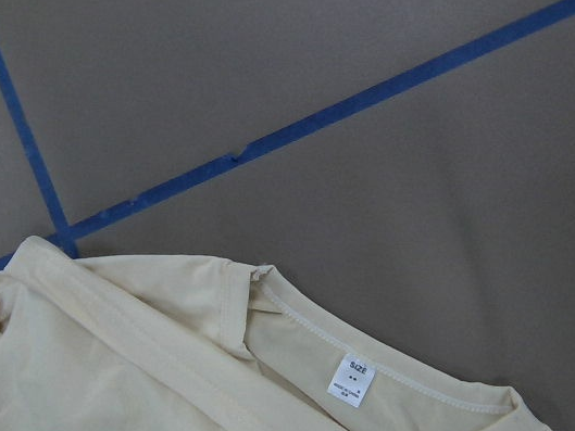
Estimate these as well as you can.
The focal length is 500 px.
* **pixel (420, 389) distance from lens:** 11.1 inches
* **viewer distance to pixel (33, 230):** 13.3 inches
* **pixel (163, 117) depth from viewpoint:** 12.6 inches
